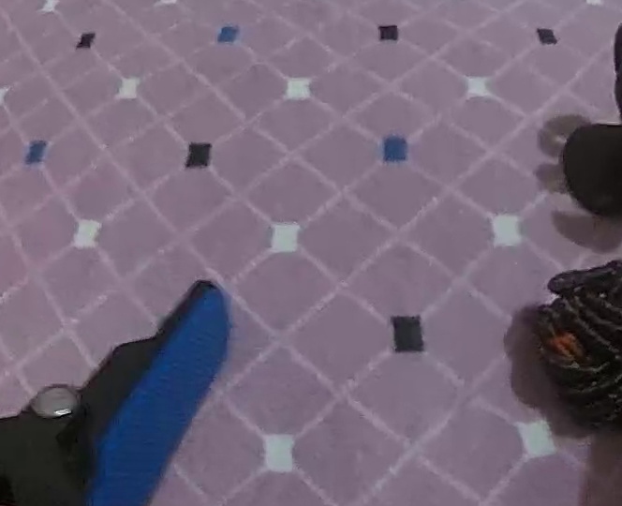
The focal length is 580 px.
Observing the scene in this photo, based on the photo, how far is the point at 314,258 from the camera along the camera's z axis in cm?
13.7

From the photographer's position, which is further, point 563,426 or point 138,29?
point 138,29

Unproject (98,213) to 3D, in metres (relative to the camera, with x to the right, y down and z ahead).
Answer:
(-0.057, -0.008, 0.149)

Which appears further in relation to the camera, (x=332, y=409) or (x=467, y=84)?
(x=467, y=84)

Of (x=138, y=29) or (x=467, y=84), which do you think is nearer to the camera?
(x=467, y=84)

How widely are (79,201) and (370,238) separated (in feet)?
0.263

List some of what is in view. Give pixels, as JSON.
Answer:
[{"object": "dark braided hair tie", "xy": [598, 343]}]

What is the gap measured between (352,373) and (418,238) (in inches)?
1.46

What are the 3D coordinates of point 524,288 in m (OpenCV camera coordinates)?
(0.048, 0.009, 0.127)

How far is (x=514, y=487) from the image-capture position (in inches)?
4.16

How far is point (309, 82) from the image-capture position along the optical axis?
16.7 centimetres

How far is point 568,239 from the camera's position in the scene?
5.20 inches

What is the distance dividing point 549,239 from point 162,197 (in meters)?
0.099

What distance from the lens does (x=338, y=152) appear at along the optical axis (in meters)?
0.152

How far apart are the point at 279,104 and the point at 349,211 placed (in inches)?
1.68

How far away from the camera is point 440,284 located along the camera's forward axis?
5.11 inches

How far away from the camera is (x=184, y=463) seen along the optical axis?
0.115m

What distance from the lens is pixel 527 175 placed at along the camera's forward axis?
14.2cm
